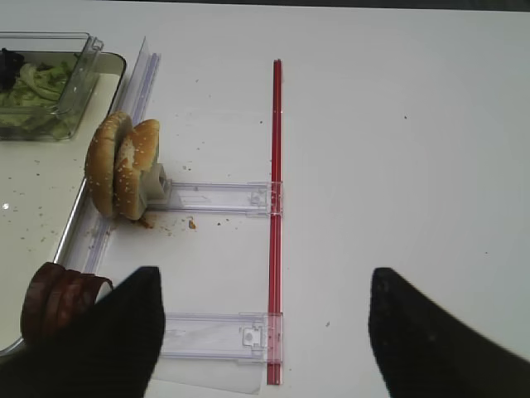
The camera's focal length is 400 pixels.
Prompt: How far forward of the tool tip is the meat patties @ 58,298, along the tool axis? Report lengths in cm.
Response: Looks like 13.4 centimetres.

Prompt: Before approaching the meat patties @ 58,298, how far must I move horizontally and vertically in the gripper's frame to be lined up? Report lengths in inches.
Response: Go 5.6 inches left and 3.9 inches down.

